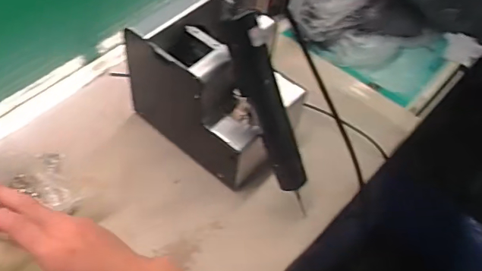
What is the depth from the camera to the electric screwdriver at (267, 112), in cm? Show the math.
Opposite edges: (242, 12), (304, 213)
Real size across the view ≈ 22.0 cm
Size in the image = √((304 − 242)² + (213 − 12)²) = 210 px
Focal length ≈ 480 px
Depth = focal length × real size ÷ size in the image = 480 × 22.0 ÷ 210 = 50.3 cm
